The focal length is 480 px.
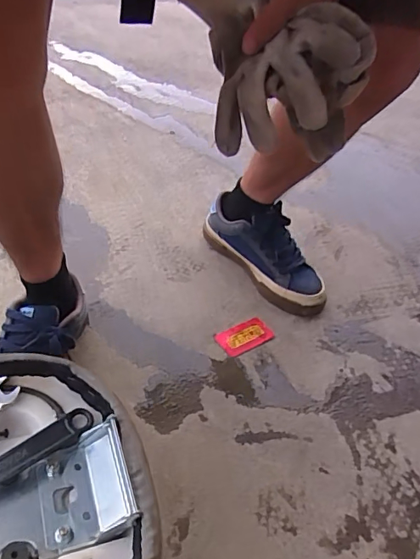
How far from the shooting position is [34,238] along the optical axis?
52.6 centimetres

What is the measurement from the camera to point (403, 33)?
1.666 ft

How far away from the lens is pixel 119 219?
36.80 inches

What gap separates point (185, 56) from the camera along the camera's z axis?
162.2cm

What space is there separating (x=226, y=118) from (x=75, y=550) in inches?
15.66

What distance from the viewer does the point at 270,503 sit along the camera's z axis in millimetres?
566

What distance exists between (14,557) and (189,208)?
757 mm

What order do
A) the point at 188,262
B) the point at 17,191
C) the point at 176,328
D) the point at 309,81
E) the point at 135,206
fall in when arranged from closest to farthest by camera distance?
the point at 309,81 < the point at 17,191 < the point at 176,328 < the point at 188,262 < the point at 135,206

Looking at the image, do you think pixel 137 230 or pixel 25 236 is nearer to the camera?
pixel 25 236

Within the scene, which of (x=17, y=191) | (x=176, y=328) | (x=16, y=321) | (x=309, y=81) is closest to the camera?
(x=309, y=81)

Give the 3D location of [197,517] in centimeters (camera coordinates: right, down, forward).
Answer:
(-1.5, 27.9, 54.3)

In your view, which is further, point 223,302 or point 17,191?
point 223,302

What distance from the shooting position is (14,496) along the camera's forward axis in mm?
371

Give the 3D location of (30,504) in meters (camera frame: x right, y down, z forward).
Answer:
(-0.145, 0.182, 0.367)

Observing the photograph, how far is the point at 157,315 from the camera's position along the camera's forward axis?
76.4cm

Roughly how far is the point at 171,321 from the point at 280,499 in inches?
12.24

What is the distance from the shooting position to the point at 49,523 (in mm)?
358

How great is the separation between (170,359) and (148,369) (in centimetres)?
3.8

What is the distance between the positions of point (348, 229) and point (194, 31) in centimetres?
100.3

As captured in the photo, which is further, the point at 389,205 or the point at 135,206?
the point at 389,205

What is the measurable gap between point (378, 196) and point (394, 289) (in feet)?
1.072

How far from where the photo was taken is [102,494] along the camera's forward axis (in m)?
0.368

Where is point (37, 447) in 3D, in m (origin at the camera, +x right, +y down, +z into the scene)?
(-0.143, 0.140, 0.380)
